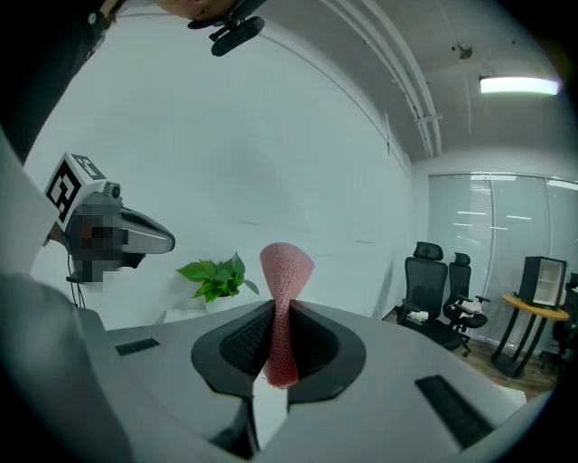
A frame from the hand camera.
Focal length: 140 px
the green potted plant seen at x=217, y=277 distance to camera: 34.7 centimetres
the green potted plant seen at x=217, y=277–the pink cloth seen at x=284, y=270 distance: 32.3 centimetres
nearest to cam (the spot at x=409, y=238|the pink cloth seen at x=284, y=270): the pink cloth seen at x=284, y=270
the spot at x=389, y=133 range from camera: 113.4 centimetres
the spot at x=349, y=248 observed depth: 82.0 centimetres
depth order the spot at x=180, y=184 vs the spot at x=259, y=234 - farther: the spot at x=259, y=234
